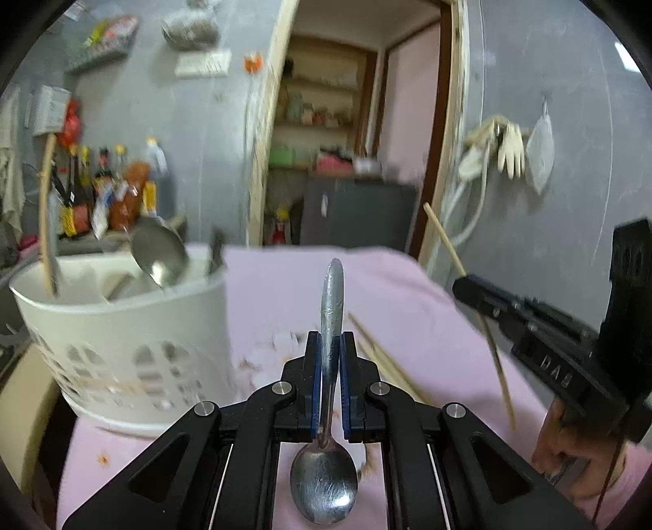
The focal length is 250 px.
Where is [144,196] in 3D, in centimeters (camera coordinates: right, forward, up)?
(-51.0, 53.6, 22.0)

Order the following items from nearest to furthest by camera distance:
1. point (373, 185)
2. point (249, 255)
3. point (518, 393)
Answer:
1. point (518, 393)
2. point (249, 255)
3. point (373, 185)

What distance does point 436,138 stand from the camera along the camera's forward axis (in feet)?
2.877

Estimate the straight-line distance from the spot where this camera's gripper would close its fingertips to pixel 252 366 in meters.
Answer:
0.132

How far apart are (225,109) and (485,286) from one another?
78.0cm

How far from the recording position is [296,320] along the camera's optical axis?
303mm

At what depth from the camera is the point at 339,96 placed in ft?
5.742

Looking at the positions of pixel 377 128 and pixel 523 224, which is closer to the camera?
pixel 523 224

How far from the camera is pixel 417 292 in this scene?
408mm

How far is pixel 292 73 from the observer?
155.0cm

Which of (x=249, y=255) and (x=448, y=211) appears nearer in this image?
(x=249, y=255)

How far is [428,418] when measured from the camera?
2.60 inches

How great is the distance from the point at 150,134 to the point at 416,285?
33.14 inches

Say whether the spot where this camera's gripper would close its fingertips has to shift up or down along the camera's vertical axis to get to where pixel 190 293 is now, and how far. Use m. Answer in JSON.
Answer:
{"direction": "up", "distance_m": 0.026}

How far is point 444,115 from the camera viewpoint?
79.9 centimetres

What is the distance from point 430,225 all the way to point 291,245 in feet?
3.634

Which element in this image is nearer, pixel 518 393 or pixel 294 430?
pixel 294 430

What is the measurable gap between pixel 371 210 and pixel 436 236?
0.402 metres

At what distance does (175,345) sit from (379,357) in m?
0.212

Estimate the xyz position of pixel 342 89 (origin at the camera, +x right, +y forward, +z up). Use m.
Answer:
(0.132, 1.697, 1.569)

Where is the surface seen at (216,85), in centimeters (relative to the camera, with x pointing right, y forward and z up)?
(-33.2, 53.4, 56.6)

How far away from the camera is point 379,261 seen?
487 mm

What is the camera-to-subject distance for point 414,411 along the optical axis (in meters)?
0.065

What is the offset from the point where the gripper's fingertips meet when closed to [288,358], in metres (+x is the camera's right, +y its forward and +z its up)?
(-0.039, 0.111, -0.050)

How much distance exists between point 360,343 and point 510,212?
2.646 ft

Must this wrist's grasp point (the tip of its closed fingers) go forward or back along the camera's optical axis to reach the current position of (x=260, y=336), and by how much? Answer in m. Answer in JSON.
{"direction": "forward", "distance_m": 0.136}

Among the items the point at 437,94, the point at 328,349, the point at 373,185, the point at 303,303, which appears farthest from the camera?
the point at 373,185
